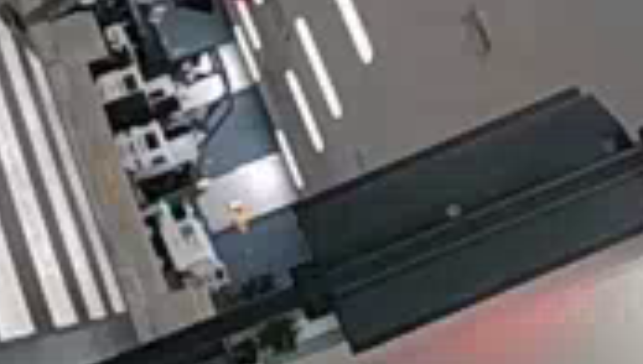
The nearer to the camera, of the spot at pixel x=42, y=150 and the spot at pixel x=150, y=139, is the spot at pixel x=42, y=150.
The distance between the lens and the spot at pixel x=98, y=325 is 16.9 feet.
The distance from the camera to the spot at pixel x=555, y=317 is 8.0 feet.
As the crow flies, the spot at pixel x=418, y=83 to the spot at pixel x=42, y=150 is 8.9 feet.
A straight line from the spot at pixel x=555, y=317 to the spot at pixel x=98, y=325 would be 11.4 feet long.
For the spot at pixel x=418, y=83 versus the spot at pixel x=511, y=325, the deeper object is the spot at pixel x=418, y=83.
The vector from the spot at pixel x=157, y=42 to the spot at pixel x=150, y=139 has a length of 4.1 feet.
